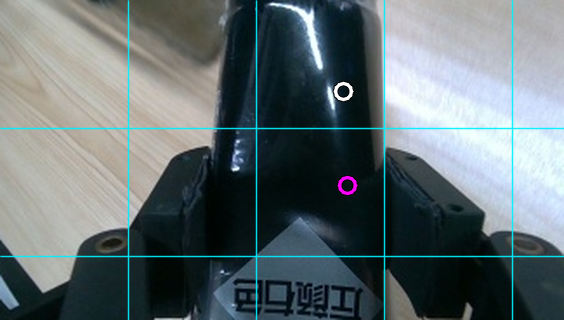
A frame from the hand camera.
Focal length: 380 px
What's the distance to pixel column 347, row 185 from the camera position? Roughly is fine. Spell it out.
Three inches
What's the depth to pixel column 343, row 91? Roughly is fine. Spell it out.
Three inches
